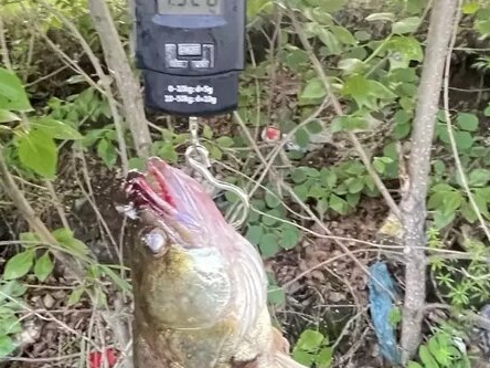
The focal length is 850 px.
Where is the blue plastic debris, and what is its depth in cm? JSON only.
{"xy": [384, 309], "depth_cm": 107.3}
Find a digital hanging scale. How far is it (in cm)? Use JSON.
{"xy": [190, 0], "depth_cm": 56.5}
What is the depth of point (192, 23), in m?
0.559
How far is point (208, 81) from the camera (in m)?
0.561
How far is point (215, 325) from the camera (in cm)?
62.9
